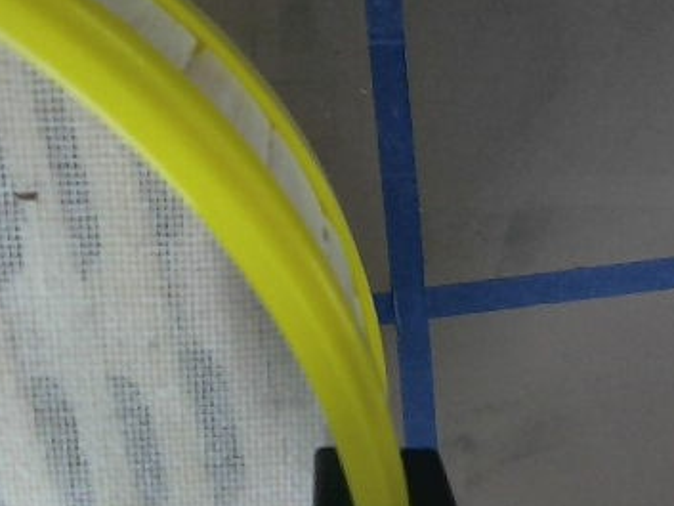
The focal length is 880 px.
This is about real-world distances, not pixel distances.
If I drew a straight line from the spot at pixel column 623, row 218 to the spot at pixel column 594, row 323, how long would it be? Tell me briefly.
=> My estimate is 33 millimeters.
How much depth separates the spot at pixel column 142, row 41 from the spot at pixel column 18, row 379? Tell me briefly.
=> Just about 49 millimeters.
Determine whether the spot at pixel column 165, row 109 is positioned at a distance of less than 60 millimeters from the camera. Yes or no?
=> no
